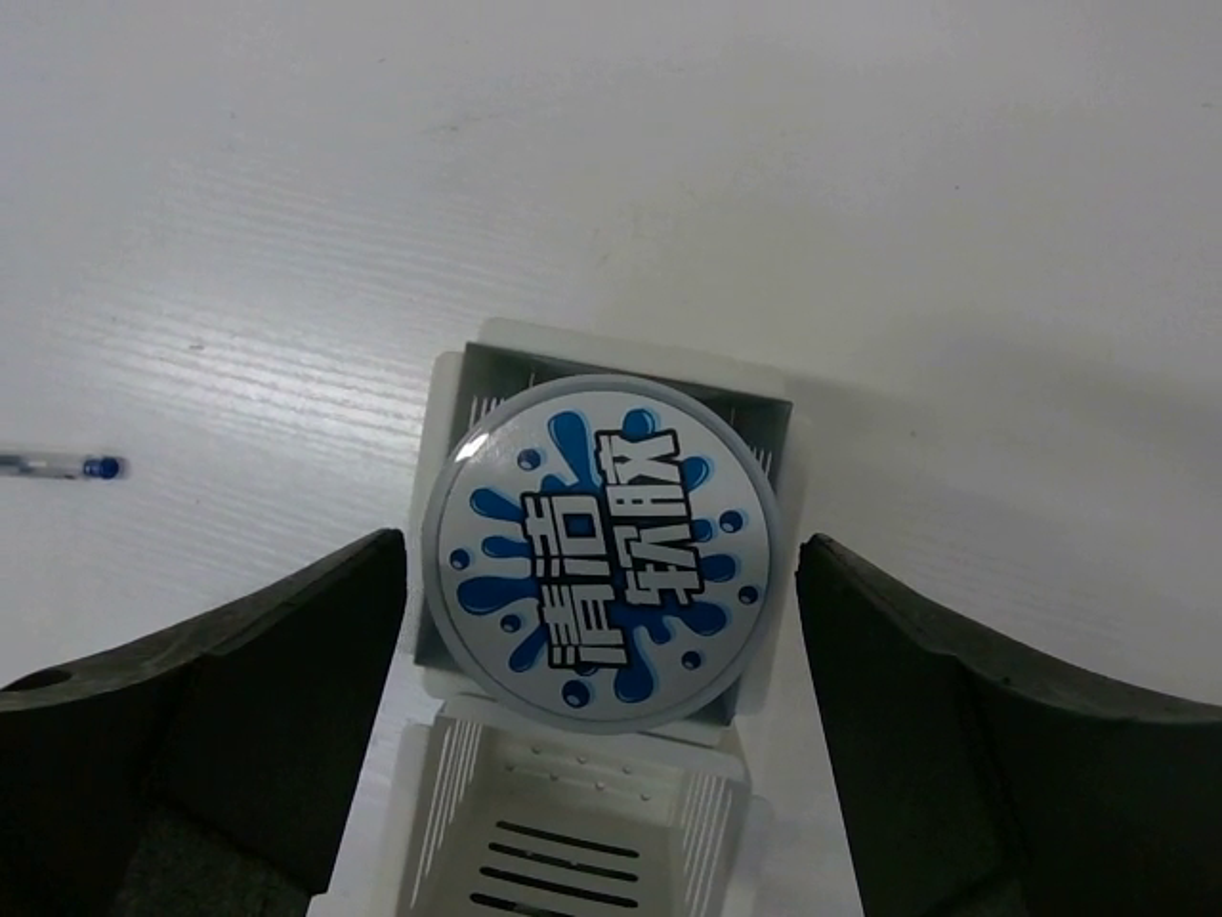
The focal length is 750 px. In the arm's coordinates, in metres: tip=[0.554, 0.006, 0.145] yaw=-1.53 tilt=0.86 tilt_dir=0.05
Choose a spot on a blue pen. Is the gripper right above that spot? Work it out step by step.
Blue pen: pixel (65, 467)
Where the gripper would land: (598, 549)
Error right in the picture ≈ -0.205 m
Error up in the picture ≈ 0.013 m
Picture right, in the arm's axes = (cos(yaw), sin(yaw)) = (cos(-1.53), sin(-1.53)) = (0.041, -0.999)
Picture up, in the arm's axes = (-sin(yaw), cos(yaw)) = (0.999, 0.041)
Move = error right × picture right + error up × picture up = -0.205 × (0.041, -0.999) + 0.013 × (0.999, 0.041) = (0.005, 0.205) m
Goal = tip + move = (0.554, 0.006) + (0.005, 0.205) = (0.559, 0.211) m
Distance to move = √(0.005² + 0.205²) = 0.205 m
Lined up (within 0.02 m)? 0.205 ≥ 0.02, so no
